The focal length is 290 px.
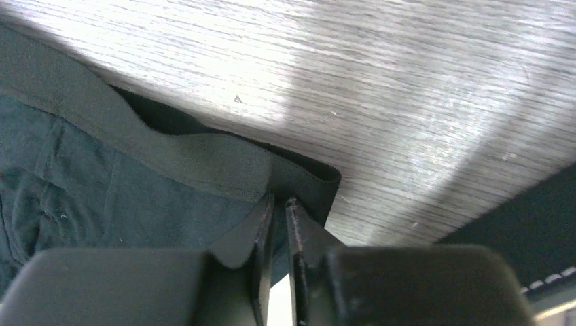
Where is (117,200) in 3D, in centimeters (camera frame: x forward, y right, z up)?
(18.3, -10.4, -2.1)

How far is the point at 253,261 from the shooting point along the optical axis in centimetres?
7.5

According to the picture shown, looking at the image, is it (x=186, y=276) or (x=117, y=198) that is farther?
(x=117, y=198)

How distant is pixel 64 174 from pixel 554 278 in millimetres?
242

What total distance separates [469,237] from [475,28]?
0.275ft

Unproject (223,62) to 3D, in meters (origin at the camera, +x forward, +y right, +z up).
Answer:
(0.134, -0.028, 0.048)

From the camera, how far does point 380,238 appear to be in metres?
0.148

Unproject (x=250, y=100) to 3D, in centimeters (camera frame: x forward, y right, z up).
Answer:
(13.8, -1.6, 3.1)

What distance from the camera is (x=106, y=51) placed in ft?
0.485

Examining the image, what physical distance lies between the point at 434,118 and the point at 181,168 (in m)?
0.127

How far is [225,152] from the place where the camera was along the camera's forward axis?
15.1cm

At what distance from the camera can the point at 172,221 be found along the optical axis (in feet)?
0.587

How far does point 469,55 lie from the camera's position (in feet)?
0.356

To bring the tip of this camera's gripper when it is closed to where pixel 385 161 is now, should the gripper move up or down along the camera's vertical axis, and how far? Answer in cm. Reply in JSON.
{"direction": "up", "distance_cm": 2.0}

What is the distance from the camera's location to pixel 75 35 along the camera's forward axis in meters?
0.149

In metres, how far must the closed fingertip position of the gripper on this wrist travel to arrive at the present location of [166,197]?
0.072

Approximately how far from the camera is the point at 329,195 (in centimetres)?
14.3

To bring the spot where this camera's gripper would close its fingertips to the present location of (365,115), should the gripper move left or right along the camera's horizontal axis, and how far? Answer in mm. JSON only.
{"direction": "right", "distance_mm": 38}

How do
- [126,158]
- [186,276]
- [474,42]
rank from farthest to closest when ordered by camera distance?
[126,158] > [474,42] > [186,276]

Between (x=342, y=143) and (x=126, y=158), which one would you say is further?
(x=126, y=158)

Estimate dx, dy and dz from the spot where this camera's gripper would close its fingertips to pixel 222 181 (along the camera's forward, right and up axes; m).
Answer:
(0.010, -0.030, 0.010)

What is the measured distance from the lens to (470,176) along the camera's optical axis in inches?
4.92

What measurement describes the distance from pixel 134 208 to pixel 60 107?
0.072 meters

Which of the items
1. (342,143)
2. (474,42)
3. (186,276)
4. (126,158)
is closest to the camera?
(186,276)

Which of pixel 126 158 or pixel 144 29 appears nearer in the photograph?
pixel 144 29

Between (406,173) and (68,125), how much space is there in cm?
19.0

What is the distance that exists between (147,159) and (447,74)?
15.5 cm
